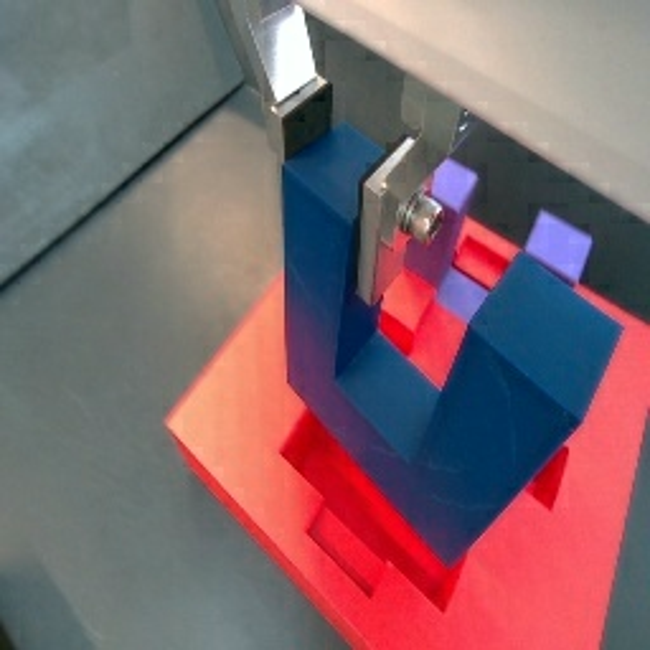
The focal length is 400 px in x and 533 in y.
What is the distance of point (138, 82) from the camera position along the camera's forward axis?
1.345 feet

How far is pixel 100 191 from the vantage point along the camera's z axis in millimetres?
385

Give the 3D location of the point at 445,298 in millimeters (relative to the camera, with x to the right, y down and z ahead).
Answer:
(93, -14, 287)

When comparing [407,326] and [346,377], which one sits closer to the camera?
[346,377]

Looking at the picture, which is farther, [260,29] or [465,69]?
[260,29]

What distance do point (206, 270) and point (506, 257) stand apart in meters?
0.247

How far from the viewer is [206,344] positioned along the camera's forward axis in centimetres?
32.1

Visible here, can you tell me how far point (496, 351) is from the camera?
10.2 centimetres

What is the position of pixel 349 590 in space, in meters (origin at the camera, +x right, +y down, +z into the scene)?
(0.015, 0.099, 0.195)

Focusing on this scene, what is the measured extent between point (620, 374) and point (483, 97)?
0.248 m

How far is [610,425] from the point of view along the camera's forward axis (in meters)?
0.233

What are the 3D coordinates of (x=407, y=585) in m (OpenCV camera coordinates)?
(0.045, 0.097, 0.196)

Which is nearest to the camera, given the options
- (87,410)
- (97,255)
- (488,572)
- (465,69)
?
(465,69)

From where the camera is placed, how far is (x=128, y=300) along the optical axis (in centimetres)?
33.9

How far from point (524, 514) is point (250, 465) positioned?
5.92 inches

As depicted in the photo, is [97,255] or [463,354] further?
[97,255]

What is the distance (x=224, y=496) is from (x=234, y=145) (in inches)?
11.77

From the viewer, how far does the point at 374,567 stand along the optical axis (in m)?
0.209

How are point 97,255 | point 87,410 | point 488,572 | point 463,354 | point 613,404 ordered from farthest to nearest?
point 97,255 → point 87,410 → point 613,404 → point 488,572 → point 463,354

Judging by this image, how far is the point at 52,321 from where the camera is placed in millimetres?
330

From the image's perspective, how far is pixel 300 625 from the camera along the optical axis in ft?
0.769

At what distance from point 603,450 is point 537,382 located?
0.577 feet

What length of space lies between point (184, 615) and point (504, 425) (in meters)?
0.215
